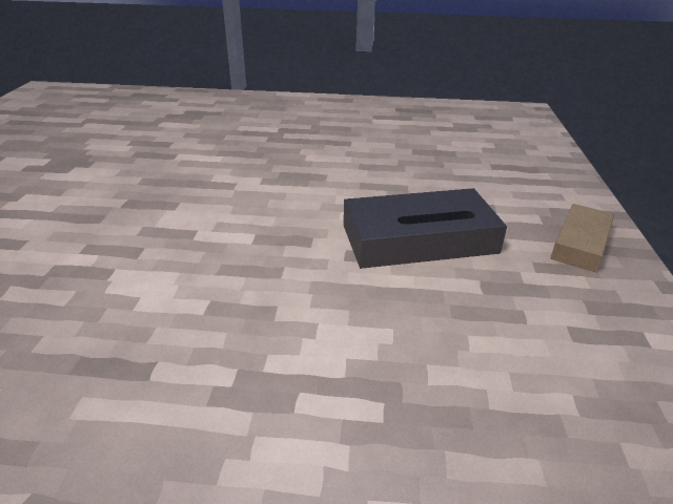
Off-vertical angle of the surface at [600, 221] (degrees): 90
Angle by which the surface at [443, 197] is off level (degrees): 0
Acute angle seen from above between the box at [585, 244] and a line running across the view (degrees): 59
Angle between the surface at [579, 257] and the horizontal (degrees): 90
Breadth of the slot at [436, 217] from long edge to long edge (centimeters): 1.1
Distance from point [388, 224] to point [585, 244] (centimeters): 14.3
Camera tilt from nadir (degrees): 55
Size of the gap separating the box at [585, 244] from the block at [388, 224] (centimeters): 3.6
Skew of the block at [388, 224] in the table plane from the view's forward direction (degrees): 78
